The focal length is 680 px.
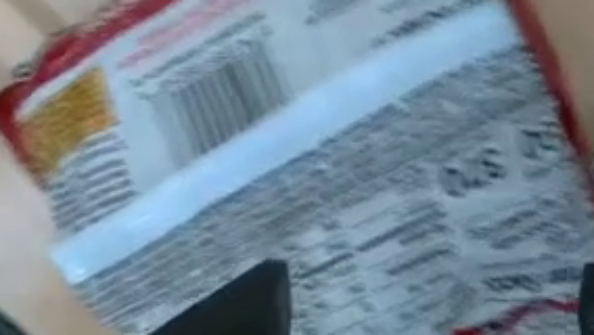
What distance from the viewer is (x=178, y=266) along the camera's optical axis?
0.119 m

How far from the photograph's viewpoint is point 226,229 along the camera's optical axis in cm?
11.3

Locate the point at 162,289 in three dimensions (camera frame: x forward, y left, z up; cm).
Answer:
(12.2, 2.3, -2.1)

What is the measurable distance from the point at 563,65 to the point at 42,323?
0.550 ft

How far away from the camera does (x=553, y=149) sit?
0.100 m

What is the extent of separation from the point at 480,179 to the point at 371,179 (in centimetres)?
1.7

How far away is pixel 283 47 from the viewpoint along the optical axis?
0.105 metres

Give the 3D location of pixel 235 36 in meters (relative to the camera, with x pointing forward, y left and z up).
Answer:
(0.107, 0.009, 0.020)

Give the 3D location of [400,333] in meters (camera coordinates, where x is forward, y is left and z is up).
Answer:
(0.114, -0.018, -0.028)

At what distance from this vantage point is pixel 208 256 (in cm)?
11.6

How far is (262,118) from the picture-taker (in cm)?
10.6

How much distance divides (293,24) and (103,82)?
0.035m

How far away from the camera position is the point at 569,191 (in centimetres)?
10.2

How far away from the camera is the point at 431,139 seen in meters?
0.100

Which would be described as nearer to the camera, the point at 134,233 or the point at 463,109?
the point at 463,109

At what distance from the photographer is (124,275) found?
4.82 inches

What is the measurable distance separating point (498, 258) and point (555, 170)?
0.017 meters

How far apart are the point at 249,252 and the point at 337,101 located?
0.098 feet

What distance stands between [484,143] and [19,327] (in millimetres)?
172
